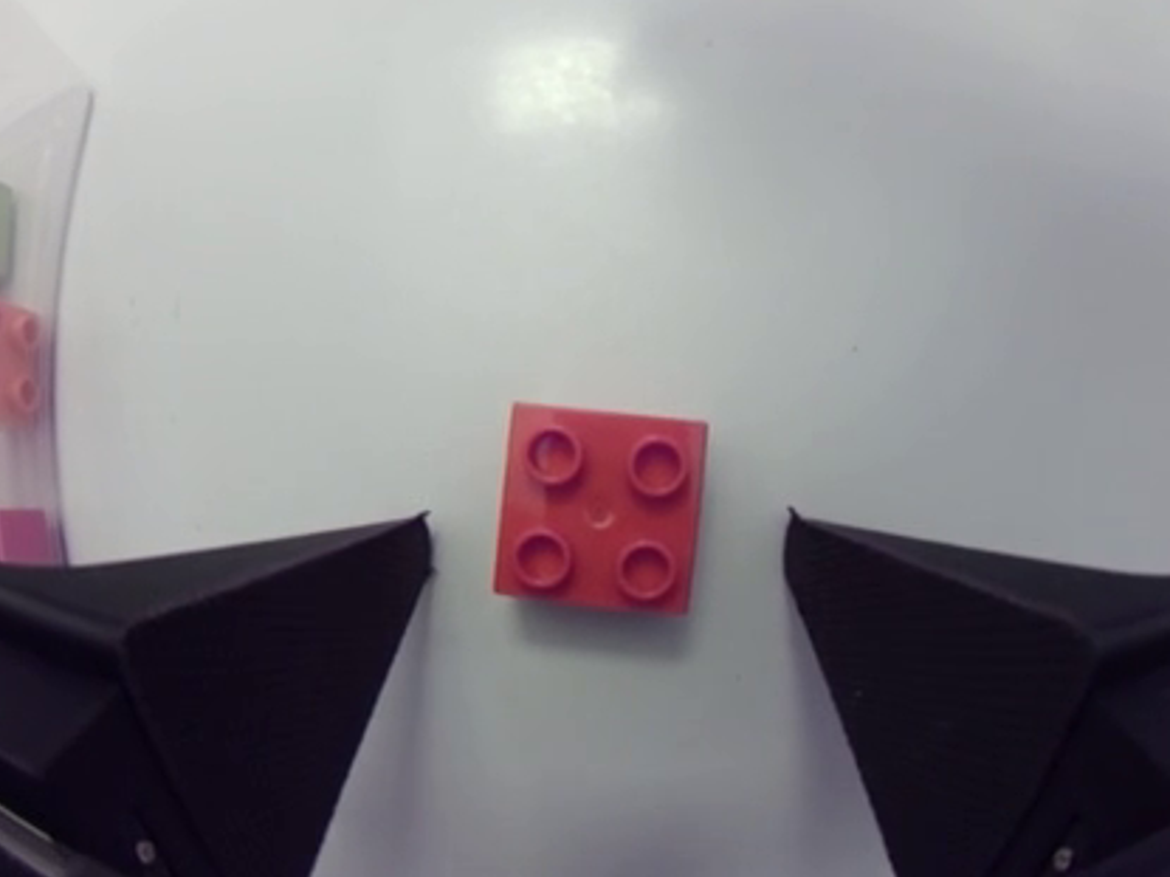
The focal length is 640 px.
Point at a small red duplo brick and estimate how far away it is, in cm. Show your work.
Position in the image: (604, 486)
Edges: (504, 499), (698, 519)
Size in pixels = sqrt((698 - 504)^2 + (519 - 499)^2) = 195 px
Real size: about 3.1 cm
Depth = focal length * real size / size in pixels = 640 * 3.1 / 195 = 10.2 cm
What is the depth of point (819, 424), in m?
0.118
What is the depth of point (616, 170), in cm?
12.6
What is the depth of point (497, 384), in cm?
12.1
